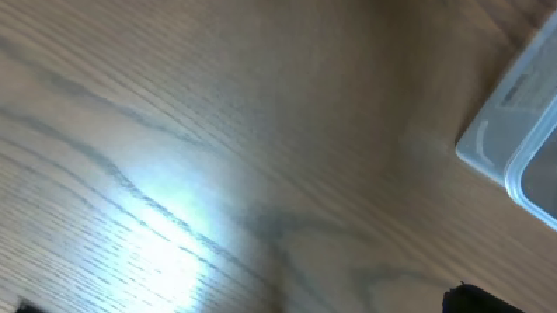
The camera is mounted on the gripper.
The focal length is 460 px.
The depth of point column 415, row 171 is 0.380 meters.
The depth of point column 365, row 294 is 0.397 meters.
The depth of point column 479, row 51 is 0.365 meters.
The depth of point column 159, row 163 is 0.358 meters.
